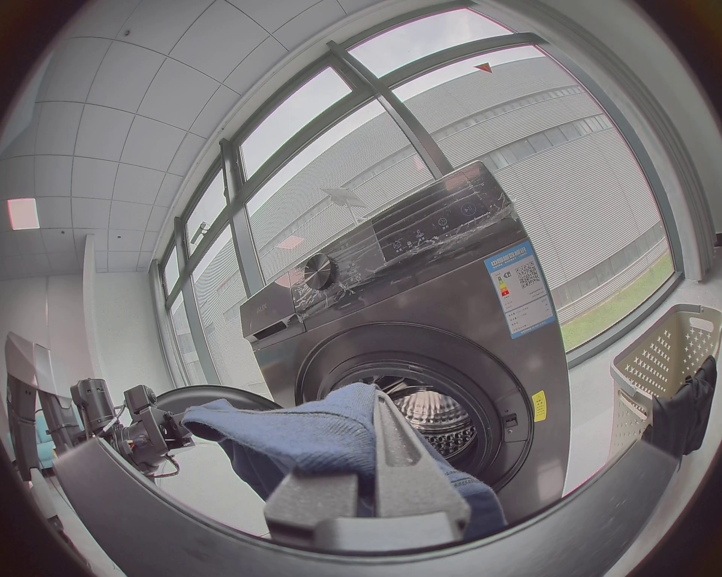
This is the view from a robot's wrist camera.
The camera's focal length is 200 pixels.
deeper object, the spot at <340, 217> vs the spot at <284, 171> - The spot at <284, 171>
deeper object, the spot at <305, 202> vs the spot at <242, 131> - The spot at <242, 131>
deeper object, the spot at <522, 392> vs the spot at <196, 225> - The spot at <196, 225>
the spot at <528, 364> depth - 0.7 feet
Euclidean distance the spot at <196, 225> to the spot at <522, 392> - 10.3 feet
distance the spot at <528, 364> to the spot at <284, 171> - 5.8 feet
